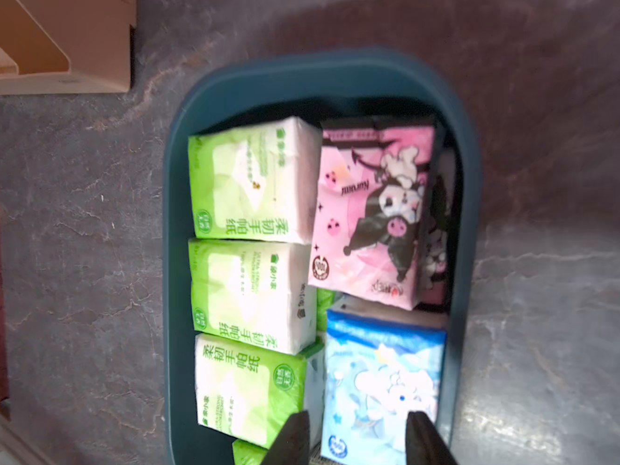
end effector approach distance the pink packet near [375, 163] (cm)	6.6
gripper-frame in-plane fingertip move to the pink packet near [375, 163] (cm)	0.8 right and 6.1 up
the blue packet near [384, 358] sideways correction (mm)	13 right
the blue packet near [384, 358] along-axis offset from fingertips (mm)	39
